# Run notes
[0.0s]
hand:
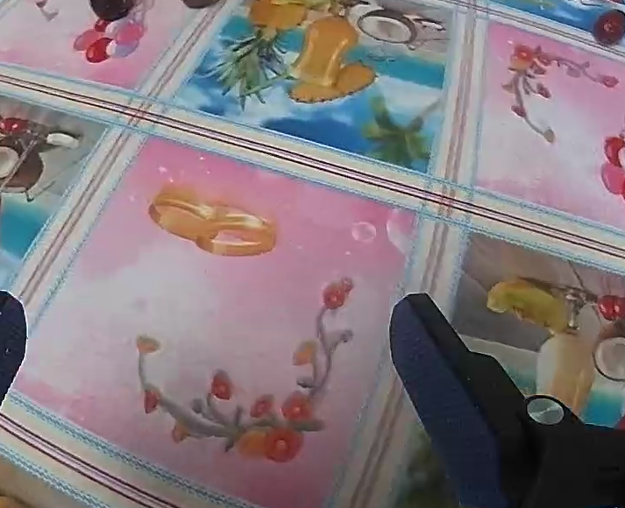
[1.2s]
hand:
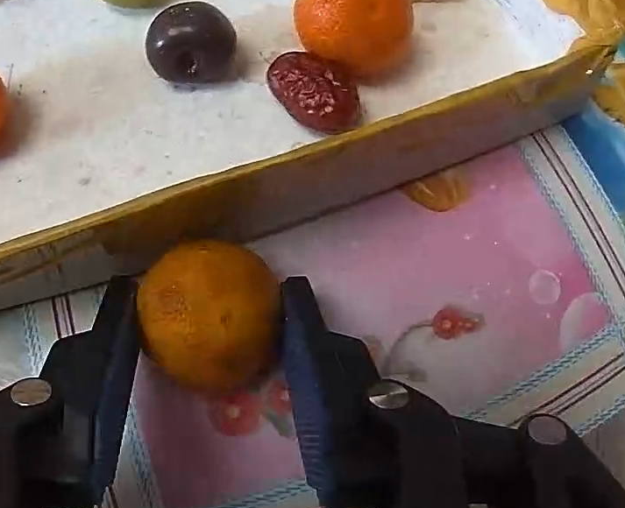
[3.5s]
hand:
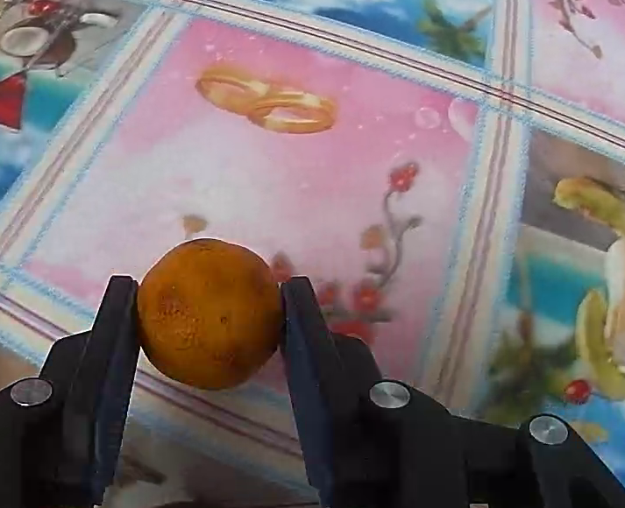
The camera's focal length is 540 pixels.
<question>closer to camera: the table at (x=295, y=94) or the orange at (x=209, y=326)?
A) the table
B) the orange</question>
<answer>B</answer>
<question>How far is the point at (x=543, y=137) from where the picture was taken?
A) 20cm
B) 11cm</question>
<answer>A</answer>
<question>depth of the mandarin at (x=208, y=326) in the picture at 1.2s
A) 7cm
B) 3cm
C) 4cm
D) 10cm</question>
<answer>D</answer>
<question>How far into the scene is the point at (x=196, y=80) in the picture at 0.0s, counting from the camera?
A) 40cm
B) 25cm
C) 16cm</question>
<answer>B</answer>
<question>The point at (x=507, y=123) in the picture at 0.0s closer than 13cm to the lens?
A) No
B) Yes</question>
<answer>A</answer>
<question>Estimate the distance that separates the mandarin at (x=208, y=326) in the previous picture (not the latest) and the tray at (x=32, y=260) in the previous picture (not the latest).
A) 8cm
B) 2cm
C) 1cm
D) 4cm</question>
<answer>D</answer>
